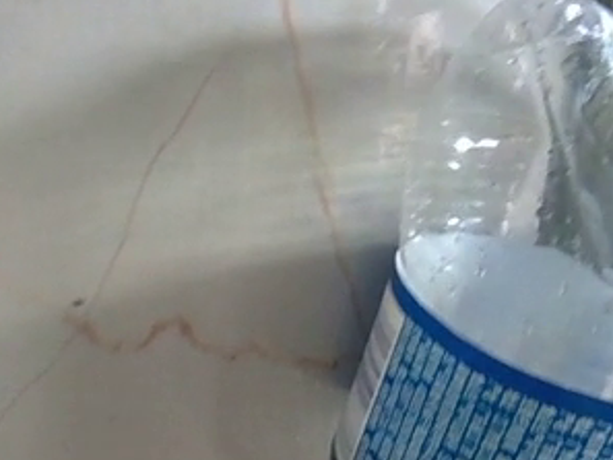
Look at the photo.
| depth to the blue-capped bottle at (560, 430) (m) | 0.110 |
| the point at (98, 438) camera distance (m) | 0.157 |
| the point at (207, 277) z-depth (m) | 0.152 |
